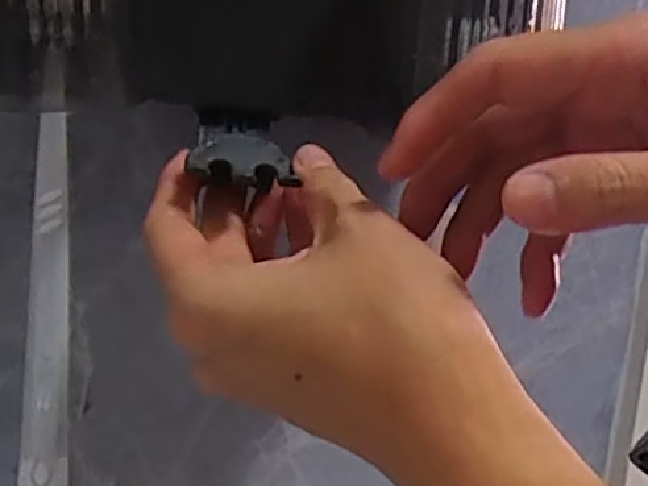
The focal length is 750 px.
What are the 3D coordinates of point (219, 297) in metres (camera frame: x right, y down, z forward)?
(-0.029, 0.015, 0.211)

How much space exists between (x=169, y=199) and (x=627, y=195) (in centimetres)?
14.5

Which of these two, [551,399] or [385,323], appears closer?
[385,323]

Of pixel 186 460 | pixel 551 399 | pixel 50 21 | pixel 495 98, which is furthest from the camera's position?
pixel 551 399

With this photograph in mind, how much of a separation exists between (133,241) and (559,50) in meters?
0.24

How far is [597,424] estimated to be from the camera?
0.47 m

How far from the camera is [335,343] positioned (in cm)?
19.6

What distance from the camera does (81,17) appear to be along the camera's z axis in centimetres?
24.4

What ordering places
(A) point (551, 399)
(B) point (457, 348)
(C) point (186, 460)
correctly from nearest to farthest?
(B) point (457, 348)
(C) point (186, 460)
(A) point (551, 399)

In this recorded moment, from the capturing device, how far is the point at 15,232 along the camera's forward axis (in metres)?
0.35

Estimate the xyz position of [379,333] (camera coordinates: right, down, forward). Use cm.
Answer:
(1.5, 2.3, 19.3)

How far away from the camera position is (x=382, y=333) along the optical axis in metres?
0.19

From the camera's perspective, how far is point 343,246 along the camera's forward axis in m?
0.21

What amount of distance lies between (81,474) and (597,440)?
31.0 centimetres

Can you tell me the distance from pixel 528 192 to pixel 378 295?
48 mm

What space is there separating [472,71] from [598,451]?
353 mm

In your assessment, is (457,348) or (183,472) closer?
(457,348)

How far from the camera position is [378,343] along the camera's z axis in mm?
192

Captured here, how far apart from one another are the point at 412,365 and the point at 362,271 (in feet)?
0.10

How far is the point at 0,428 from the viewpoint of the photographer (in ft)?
1.23

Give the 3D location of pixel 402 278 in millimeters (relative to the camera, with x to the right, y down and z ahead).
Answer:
(22, 10, 204)

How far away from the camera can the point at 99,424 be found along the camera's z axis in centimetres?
38.9
